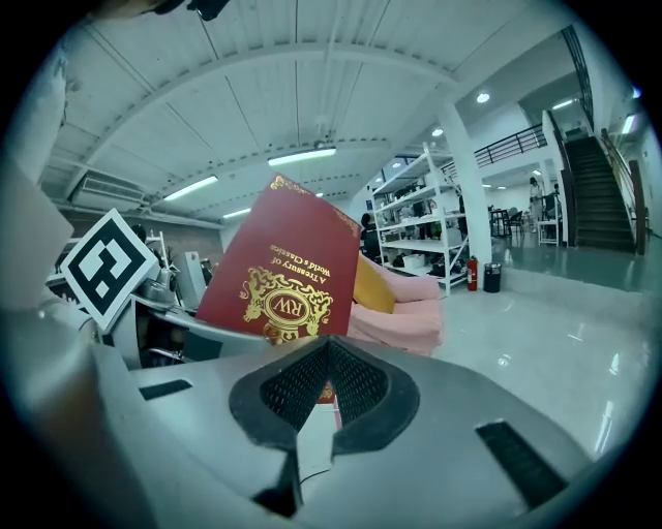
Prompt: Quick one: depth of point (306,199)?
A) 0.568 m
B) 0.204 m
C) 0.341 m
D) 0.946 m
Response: B)

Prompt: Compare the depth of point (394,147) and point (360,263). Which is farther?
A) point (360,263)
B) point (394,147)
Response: B)

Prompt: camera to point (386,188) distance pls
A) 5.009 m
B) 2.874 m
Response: B)

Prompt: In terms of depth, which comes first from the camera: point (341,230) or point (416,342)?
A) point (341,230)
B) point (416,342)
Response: A)

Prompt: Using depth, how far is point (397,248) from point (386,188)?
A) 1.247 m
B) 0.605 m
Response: A)

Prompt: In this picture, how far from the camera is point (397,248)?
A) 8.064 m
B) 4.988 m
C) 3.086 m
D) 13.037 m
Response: C)

